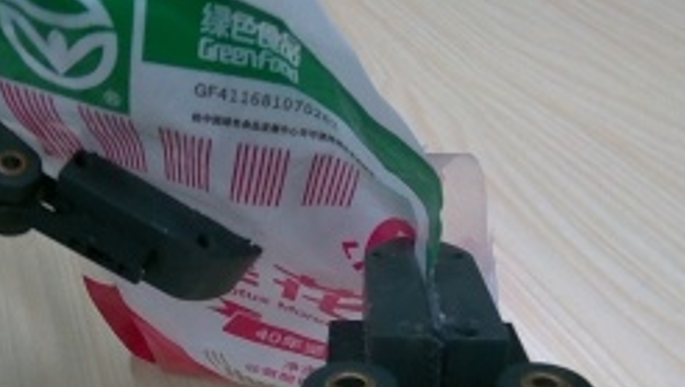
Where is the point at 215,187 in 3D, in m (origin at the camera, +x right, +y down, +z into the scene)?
(-0.023, -0.001, 0.111)

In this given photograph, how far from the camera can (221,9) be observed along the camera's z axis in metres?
0.087

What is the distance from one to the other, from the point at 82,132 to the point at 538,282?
8.14 inches

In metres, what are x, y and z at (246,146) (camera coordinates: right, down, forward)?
(-0.016, -0.007, 0.100)

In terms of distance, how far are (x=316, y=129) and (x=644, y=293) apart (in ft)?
0.702

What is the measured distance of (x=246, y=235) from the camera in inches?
4.81

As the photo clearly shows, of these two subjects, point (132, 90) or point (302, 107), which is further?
point (132, 90)

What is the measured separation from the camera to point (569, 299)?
25.3 cm

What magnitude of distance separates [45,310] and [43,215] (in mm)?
168

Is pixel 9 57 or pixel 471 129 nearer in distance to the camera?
pixel 9 57

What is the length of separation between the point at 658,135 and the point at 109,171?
306 millimetres

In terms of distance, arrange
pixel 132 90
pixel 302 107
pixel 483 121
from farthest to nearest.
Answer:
1. pixel 483 121
2. pixel 132 90
3. pixel 302 107

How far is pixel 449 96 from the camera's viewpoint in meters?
0.360

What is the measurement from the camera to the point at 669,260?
0.266 meters

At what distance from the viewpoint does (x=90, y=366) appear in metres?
0.240

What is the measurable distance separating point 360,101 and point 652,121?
0.981 ft

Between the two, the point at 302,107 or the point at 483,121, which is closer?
the point at 302,107

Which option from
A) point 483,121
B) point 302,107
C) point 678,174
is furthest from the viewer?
point 483,121

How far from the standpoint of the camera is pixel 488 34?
0.406 meters

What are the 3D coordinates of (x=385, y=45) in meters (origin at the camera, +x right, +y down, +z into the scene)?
(0.028, -0.094, 0.401)

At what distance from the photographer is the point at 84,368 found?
240 millimetres

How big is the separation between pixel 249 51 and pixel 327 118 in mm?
15

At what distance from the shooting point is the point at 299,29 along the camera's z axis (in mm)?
88
